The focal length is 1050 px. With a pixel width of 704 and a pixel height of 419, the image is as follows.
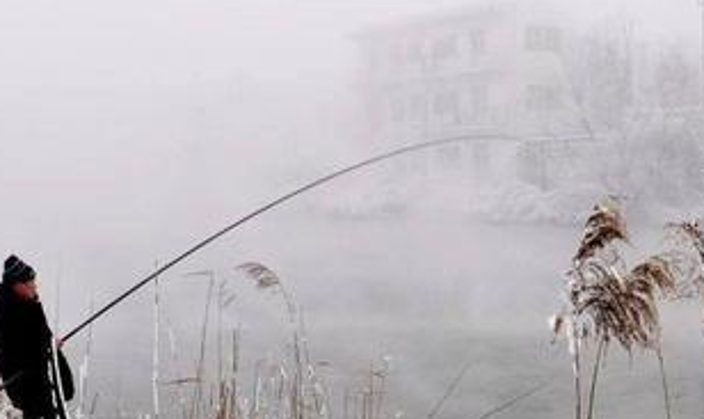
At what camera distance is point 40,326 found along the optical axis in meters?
6.25

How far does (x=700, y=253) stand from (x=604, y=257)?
556mm

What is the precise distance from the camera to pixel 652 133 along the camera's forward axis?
125ft

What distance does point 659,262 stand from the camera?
278 centimetres

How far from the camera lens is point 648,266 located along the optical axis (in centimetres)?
274

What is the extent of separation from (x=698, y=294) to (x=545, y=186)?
38.0 metres

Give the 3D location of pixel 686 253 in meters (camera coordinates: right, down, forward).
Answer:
(1.07, 0.14, 3.36)

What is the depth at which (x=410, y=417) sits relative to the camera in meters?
13.5

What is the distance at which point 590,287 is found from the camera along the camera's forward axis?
2691 mm

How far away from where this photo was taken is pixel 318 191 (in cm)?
5560

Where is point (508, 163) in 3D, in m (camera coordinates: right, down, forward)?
(7.14, -2.08, 47.82)

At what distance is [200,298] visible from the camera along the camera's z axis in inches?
1049

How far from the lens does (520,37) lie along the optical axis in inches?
1968

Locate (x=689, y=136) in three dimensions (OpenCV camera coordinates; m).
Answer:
(12.07, -2.62, 37.51)
